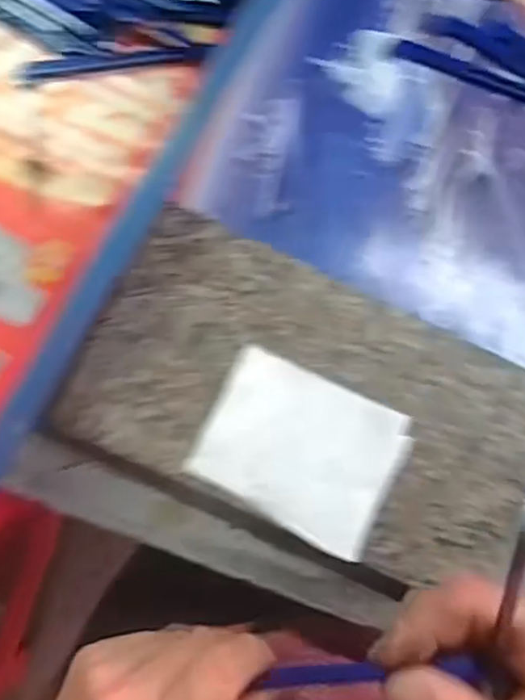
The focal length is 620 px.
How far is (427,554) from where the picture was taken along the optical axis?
0.333m

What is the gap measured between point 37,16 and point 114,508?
28.3 cm

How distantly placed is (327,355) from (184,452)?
3.60 inches

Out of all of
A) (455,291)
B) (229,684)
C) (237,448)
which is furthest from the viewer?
(455,291)

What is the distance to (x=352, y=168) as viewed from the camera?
0.373 meters

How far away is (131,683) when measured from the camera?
0.788ft

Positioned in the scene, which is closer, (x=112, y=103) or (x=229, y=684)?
(x=229, y=684)

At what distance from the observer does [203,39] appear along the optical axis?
1.146ft

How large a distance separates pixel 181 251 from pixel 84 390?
0.293ft

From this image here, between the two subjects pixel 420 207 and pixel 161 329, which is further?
pixel 420 207

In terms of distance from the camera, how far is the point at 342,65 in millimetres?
376

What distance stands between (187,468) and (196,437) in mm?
16

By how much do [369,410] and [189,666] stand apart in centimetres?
15.0

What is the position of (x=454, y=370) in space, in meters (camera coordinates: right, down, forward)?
(0.102, 0.011, 0.343)

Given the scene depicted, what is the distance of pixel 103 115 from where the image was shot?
0.345 meters

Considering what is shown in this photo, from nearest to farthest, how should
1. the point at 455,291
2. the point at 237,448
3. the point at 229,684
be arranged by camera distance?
the point at 229,684 < the point at 237,448 < the point at 455,291

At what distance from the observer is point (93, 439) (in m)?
0.317

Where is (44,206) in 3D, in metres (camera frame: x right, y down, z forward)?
(-0.124, -0.082, 0.341)

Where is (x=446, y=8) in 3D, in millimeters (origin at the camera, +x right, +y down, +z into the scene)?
(112, -210, 388)

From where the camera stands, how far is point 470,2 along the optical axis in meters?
0.391

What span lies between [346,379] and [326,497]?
0.206 feet

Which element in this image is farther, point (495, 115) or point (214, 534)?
point (495, 115)

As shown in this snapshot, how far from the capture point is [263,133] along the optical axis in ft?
1.188
